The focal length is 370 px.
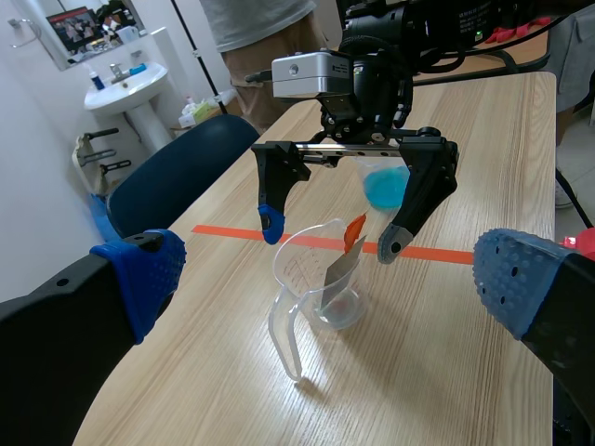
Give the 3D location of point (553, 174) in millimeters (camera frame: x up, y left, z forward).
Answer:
(74, -336, 478)

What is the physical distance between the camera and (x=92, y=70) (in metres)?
2.355

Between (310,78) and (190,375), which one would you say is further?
(190,375)

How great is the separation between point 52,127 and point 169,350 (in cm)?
228.3

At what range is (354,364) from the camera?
14.18 inches

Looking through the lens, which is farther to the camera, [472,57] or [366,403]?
[472,57]

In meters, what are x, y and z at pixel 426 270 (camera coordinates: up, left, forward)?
(-0.047, -0.146, 0.421)

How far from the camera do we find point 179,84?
94.14 inches

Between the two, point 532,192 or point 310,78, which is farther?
point 532,192

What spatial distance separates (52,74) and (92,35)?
370 millimetres

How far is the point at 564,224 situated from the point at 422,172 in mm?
1382

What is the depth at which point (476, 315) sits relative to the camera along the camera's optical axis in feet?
1.176

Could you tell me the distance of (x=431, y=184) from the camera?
25.7 cm

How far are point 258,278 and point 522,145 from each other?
441 mm

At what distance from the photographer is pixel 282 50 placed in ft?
4.039

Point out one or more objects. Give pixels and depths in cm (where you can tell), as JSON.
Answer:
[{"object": "person", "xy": [250, 23]}, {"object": "white sink", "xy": [125, 85], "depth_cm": 233.7}]

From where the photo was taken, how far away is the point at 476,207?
474 mm

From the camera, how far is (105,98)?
2.247 m
